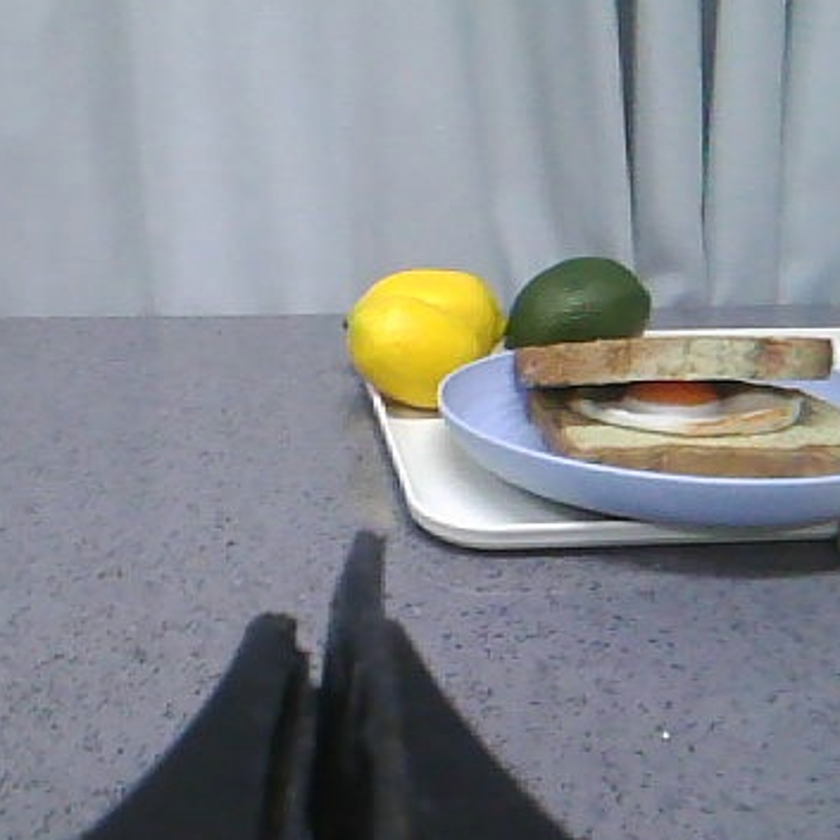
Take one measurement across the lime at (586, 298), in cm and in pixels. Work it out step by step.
True size: about 7.8 cm
Endpoints: (511, 305), (649, 293)
Apparent size = sqrt((649 - 511)^2 + (305 - 293)^2) = 139 px
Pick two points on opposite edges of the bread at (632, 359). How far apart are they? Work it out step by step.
True size: about 13.7 cm
Endpoints: (515, 363), (831, 354)
Apparent size = sqrt((831 - 515)^2 + (363 - 354)^2) = 316 px
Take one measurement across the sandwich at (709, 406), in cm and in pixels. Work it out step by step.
True size: about 14.8 cm
Endpoints: (529, 406), (838, 406)
Apparent size = 838 - 529 = 309 px
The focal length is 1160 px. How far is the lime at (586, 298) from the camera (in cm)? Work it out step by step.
Depth = focal length * true size / apparent size = 1160 * 7.8 / 139 = 65.1 cm
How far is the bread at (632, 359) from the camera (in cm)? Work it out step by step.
Depth = focal length * true size / apparent size = 1160 * 13.7 / 316 = 50.3 cm
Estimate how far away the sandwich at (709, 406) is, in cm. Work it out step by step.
Depth = focal length * true size / apparent size = 1160 * 14.8 / 309 = 55.6 cm
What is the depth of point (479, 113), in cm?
77.6
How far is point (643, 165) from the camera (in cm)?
79.9
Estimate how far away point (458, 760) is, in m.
0.090
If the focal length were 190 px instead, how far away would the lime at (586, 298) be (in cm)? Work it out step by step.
Depth = focal length * true size / apparent size = 190 * 7.8 / 139 = 10.7 cm
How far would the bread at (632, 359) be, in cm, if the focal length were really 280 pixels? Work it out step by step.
Depth = focal length * true size / apparent size = 280 * 13.7 / 316 = 12.1 cm
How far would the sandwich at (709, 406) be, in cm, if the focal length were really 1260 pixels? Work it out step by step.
Depth = focal length * true size / apparent size = 1260 * 14.8 / 309 = 60.3 cm
